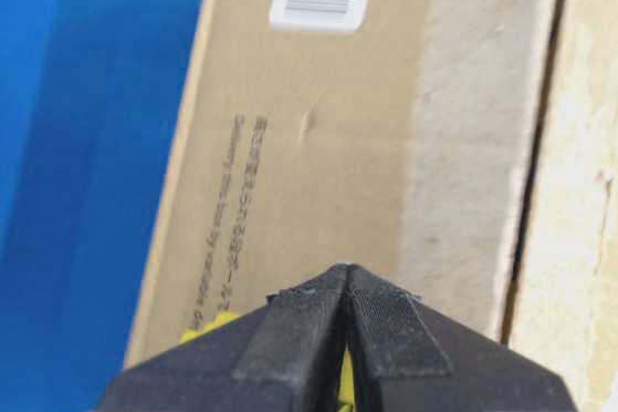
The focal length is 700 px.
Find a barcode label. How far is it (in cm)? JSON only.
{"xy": [301, 18], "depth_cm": 21.0}
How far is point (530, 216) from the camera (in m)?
0.207
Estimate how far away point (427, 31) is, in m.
0.211
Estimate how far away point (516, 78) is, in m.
0.209
